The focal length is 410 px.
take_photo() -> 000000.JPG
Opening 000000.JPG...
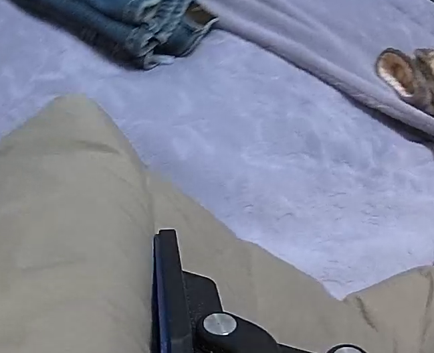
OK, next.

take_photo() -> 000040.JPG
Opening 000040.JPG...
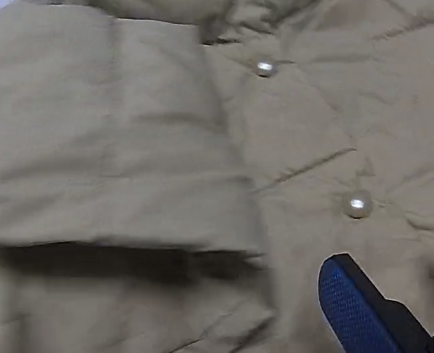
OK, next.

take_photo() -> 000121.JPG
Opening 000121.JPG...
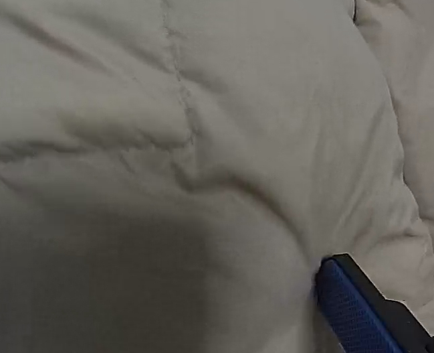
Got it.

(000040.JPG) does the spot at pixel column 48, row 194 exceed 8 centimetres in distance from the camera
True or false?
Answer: true
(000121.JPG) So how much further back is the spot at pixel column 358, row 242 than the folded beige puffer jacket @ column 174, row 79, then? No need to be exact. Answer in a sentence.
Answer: The extra depth of the spot at pixel column 358, row 242 over the folded beige puffer jacket @ column 174, row 79 is 4 centimetres.
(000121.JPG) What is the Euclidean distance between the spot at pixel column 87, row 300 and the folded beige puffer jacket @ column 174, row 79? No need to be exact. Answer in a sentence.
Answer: A straight line from the spot at pixel column 87, row 300 to the folded beige puffer jacket @ column 174, row 79 would be 6 centimetres long.
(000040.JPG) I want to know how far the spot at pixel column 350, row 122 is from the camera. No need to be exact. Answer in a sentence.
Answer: The depth at the spot at pixel column 350, row 122 is 23 centimetres.
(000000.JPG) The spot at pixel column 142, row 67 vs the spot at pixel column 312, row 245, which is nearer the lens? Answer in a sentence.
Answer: Between the spot at pixel column 142, row 67 and the spot at pixel column 312, row 245, the one more in the foreground is the spot at pixel column 312, row 245.
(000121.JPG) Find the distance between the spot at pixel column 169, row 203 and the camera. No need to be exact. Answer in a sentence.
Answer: The spot at pixel column 169, row 203 has a depth from the camera of 10 centimetres.
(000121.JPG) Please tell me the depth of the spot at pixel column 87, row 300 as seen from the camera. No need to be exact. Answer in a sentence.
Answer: The spot at pixel column 87, row 300 has a depth from the camera of 10 centimetres.
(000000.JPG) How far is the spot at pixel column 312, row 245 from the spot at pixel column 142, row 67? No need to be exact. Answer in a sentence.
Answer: The distance from the spot at pixel column 312, row 245 to the spot at pixel column 142, row 67 is 24 centimetres.
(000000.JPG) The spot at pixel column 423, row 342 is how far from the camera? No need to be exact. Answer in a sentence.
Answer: The camera sees the spot at pixel column 423, row 342 at a depth of 30 centimetres.
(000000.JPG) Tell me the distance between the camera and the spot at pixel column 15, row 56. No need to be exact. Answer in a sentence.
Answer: The range from the camera to the spot at pixel column 15, row 56 is 33 centimetres.
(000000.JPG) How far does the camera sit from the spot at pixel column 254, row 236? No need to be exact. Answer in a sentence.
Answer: In camera coordinates, the spot at pixel column 254, row 236 has a depth of 32 centimetres.
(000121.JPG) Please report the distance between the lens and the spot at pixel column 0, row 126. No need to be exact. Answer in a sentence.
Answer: From the look of it, the spot at pixel column 0, row 126 is 9 centimetres from the camera.
